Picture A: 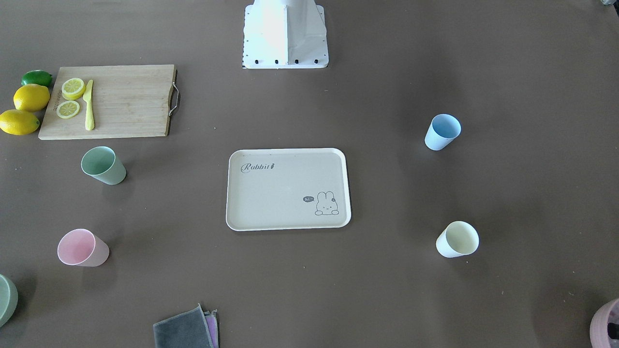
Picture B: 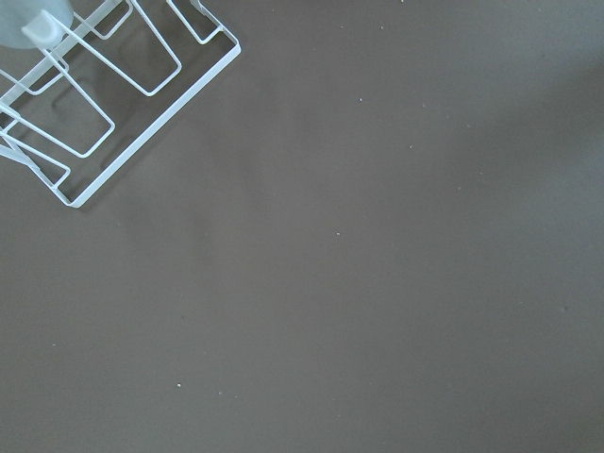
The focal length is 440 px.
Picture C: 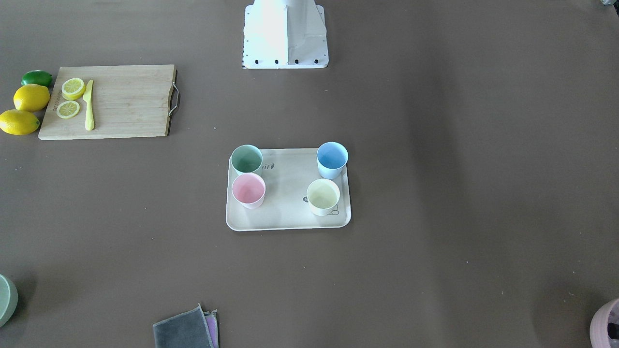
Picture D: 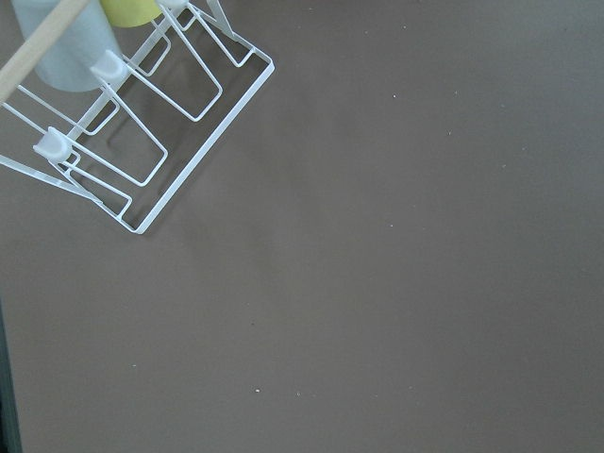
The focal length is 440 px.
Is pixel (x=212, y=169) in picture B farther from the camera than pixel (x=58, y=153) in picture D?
Yes.
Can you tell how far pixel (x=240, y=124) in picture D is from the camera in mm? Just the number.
460
